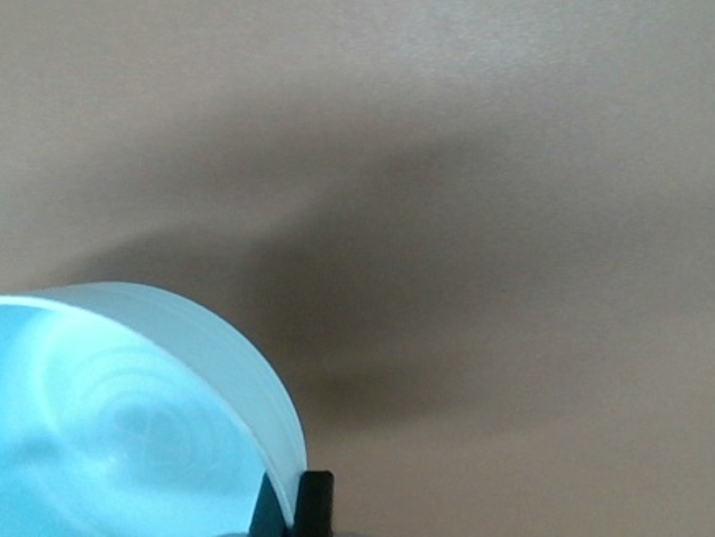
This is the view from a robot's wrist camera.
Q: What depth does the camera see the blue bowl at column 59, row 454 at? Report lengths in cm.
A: 19.8
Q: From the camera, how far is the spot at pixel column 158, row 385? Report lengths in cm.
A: 18.9
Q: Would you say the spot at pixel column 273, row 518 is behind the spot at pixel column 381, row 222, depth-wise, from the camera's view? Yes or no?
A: no
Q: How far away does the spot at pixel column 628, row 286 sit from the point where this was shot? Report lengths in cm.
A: 24.4
